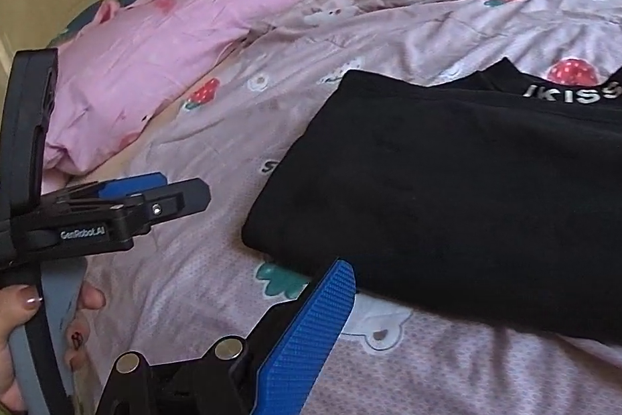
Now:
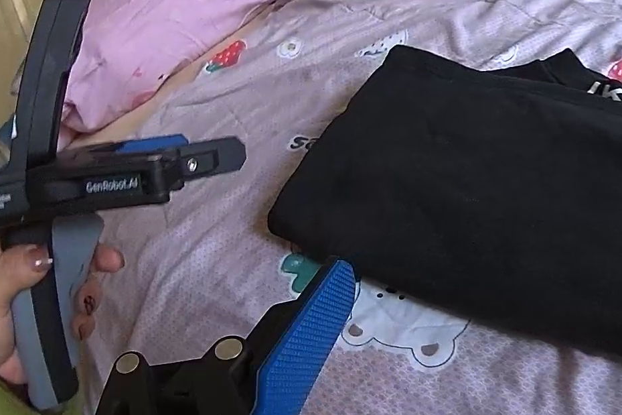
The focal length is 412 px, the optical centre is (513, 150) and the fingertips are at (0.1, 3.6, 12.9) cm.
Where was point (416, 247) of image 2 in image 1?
[364, 245]
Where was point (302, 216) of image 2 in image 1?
[269, 230]
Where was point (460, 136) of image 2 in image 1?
[403, 146]
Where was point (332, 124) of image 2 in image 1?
[292, 147]
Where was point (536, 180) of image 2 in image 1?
[469, 178]
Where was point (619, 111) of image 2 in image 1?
[551, 110]
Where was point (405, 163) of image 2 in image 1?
[355, 174]
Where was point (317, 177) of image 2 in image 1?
[281, 195]
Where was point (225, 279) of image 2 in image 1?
[209, 291]
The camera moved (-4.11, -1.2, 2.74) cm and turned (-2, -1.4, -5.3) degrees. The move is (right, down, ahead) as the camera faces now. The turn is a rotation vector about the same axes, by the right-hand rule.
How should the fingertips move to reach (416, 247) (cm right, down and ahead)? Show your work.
In image 1: (364, 245)
Lens distortion: too large to triangulate
Depth by eye ≈ 23.6 cm
Right of the camera ≈ -5.8 cm
Down from the camera ≈ 5.8 cm
From the fingertips = (right, down, depth) - fingertips = (-5.8, 5.8, 23.6) - (0.1, 3.6, 12.9) = (-5.9, 2.2, 10.7) cm
If I closed now, would that point be between the fingertips? no
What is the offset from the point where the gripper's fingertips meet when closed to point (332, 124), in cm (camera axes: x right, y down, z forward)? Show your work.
In image 1: (292, 147)
Lens distortion: too large to triangulate
Depth by eye ≈ 30.4 cm
Right of the camera ≈ -14.4 cm
Down from the camera ≈ -2.1 cm
From the fingertips = (right, down, depth) - fingertips = (-14.4, -2.1, 30.4) - (0.1, 3.6, 12.9) = (-14.5, -5.7, 17.5) cm
If I closed now, would that point be between the fingertips? no
